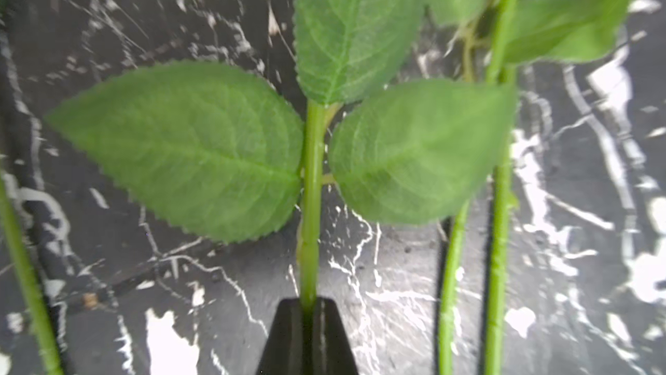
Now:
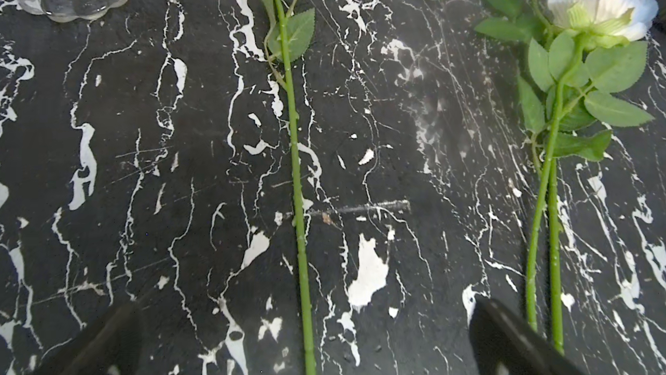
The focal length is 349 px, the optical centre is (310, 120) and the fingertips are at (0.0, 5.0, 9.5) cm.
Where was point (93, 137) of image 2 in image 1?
out of view
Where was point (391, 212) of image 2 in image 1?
[196, 259]
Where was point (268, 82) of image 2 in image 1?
out of view
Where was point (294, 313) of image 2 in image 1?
out of view
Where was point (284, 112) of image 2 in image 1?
out of view
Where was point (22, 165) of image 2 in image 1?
out of view
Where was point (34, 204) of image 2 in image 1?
out of view
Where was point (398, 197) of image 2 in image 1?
[206, 230]
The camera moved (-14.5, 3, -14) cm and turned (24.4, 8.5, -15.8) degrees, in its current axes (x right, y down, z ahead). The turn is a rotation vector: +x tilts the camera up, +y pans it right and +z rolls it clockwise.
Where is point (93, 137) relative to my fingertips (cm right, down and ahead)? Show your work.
In image 1: out of view, so can't triangulate
Depth by eye ≈ 22.4 cm
Right of the camera = (x - centre x) · depth / focal length = (93 - 310) · 22.4 / 349 = -13.9 cm
Down from the camera = (y - centre y) · depth / focal length = (137 - 120) · 22.4 / 349 = 1.1 cm
Offset = (right, down, depth) - fingertips = (-13.9, 1.1, 22.4) - (0.0, 5.0, 9.5) = (-13.9, -3.9, 12.9) cm
Between the fingers? no
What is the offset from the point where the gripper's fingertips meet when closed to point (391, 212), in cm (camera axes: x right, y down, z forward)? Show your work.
In image 1: (196, 259)
Lens distortion: small
Corrected for the turn = (196, 259) rotated by (-24.4, -8.5, 15.8) degrees = (11, 437)
Shift in x = 11 - 391 = -380 px
Pixels from centre = 11 - 310 = -299 px
Depth = (focal length · move right - pixels from centre · move ahead) / shift = (349 · (-14.5) - (-299) · (-14)) / (-380) = (-5060.5 - 4186) / (-380) = -9246.5 / (-380) = 24.3 cm
Right of the camera ≈ 5.7 cm
Down from the camera ≈ 6.0 cm
Offset = (right, down, depth) - fingertips = (5.7, 6.0, 24.3) - (0.0, 5.0, 9.5) = (5.7, 1.0, 14.8) cm
Between the fingers? no
